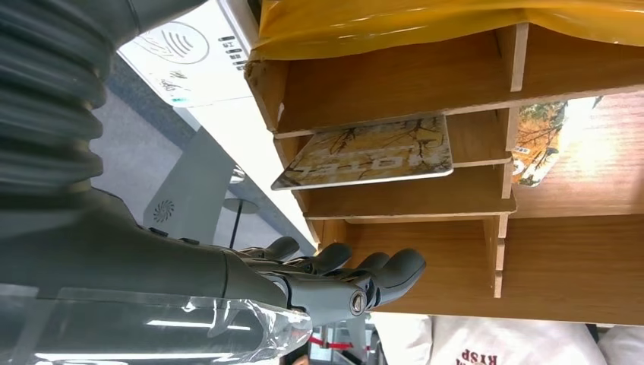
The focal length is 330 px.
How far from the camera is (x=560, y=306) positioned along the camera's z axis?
0.587 feet

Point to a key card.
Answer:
(368, 154)

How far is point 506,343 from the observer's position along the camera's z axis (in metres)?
0.772

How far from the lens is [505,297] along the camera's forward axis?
0.624 ft

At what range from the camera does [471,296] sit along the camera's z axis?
0.643 ft

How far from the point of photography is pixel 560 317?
0.176m

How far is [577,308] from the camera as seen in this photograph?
0.175m
